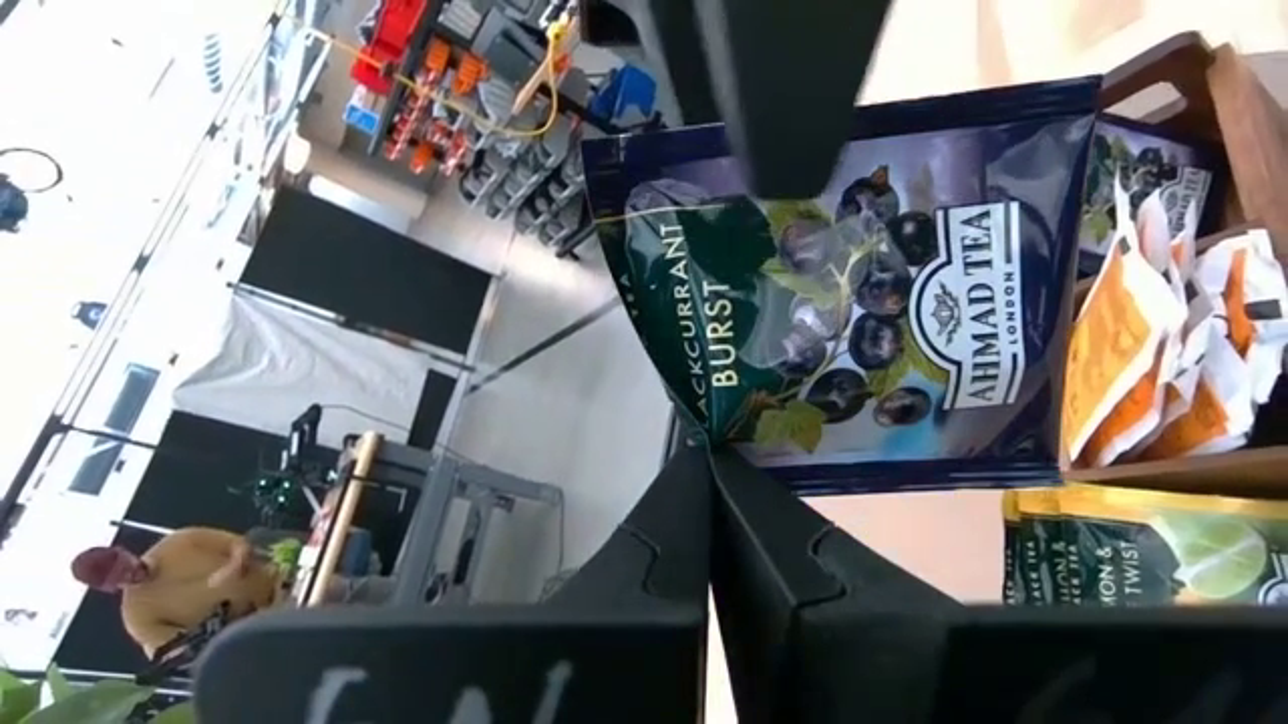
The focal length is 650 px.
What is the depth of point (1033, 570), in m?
0.211
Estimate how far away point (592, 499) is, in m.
2.586
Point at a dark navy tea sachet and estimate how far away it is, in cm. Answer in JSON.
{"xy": [852, 314], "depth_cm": 10.1}
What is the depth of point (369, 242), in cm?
480.3
